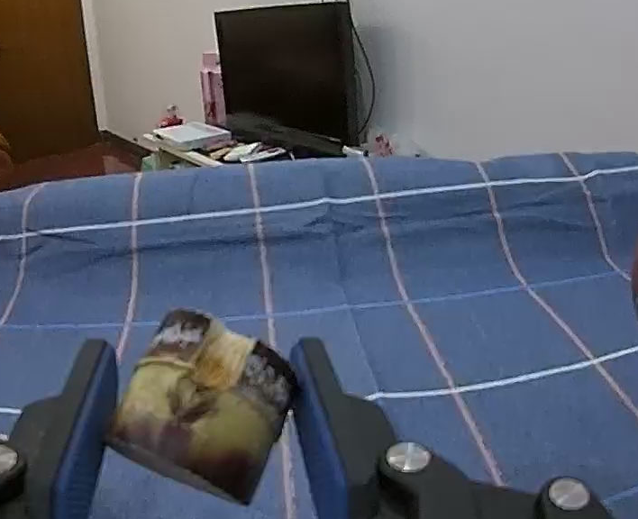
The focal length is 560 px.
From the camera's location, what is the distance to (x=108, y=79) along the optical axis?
3.853 m

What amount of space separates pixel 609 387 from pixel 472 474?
0.334 feet

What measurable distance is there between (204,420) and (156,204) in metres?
0.322

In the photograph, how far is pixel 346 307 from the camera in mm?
350

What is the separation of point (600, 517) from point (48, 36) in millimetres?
4524

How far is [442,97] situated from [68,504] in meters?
1.562

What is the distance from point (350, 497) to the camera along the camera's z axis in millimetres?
78

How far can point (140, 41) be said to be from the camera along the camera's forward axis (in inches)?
125.13

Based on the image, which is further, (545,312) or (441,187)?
(441,187)

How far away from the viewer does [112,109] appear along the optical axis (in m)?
3.951

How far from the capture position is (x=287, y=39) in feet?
5.658

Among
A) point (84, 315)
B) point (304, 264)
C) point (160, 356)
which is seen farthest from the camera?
point (304, 264)

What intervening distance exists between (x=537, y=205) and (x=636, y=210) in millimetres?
99

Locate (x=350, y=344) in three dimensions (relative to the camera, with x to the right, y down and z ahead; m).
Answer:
(0.019, 0.048, 0.313)

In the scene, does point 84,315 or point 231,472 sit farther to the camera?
point 84,315

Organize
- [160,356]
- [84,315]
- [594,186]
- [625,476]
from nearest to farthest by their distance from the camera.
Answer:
[160,356] < [625,476] < [84,315] < [594,186]

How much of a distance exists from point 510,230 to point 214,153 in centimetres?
173.4

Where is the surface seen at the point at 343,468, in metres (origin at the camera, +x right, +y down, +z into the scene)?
(0.005, 0.033, 0.083)

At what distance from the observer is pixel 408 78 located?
5.190 feet

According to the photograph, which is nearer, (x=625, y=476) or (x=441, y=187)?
(x=625, y=476)

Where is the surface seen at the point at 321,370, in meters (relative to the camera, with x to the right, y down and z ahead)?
(0.001, 0.022, 0.109)

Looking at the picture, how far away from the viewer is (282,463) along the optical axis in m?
0.230

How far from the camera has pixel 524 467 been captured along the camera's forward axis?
0.725 ft
